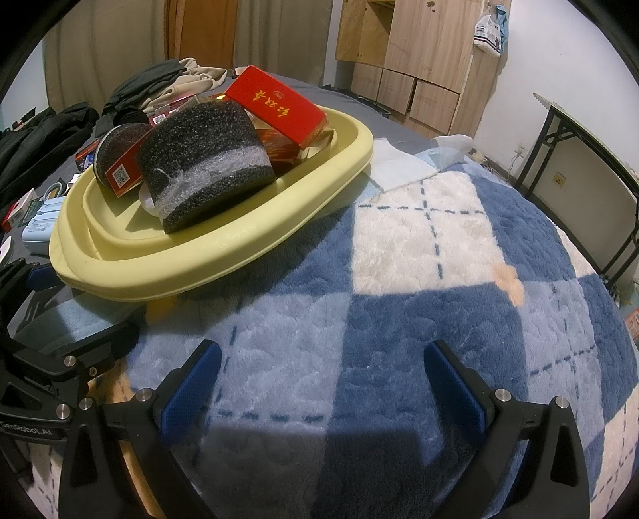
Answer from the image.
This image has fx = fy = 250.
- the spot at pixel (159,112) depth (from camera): 324 mm
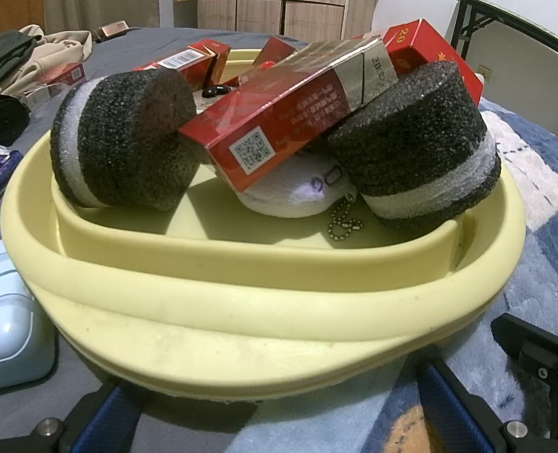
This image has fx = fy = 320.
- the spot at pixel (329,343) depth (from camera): 68 mm
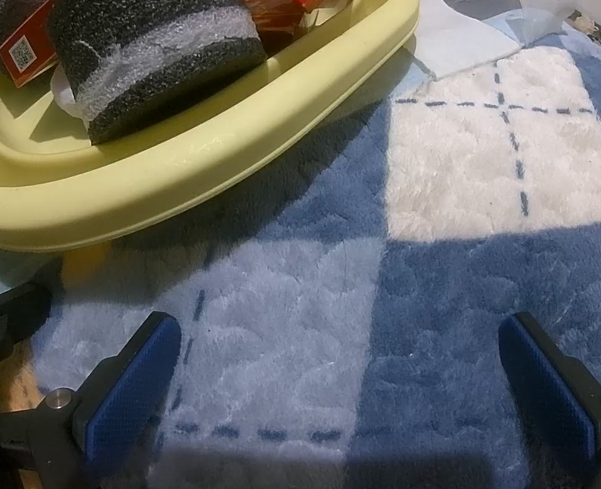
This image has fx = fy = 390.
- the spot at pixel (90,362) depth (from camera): 109 mm
